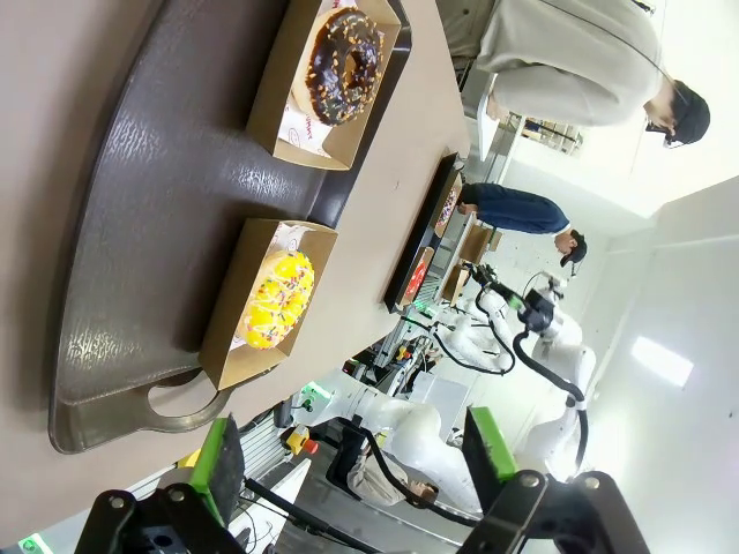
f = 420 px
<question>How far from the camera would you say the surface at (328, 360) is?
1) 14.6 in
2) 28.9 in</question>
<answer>2)</answer>
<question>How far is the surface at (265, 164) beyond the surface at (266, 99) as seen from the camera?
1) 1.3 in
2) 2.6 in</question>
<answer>2)</answer>
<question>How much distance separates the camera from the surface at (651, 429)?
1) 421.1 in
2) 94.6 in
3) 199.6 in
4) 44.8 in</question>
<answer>2)</answer>
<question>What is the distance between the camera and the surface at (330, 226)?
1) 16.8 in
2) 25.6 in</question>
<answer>1)</answer>
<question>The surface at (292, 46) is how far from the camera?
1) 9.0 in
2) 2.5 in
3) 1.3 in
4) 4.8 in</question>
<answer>1)</answer>
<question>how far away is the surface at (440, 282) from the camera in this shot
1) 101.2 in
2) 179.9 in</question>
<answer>1)</answer>
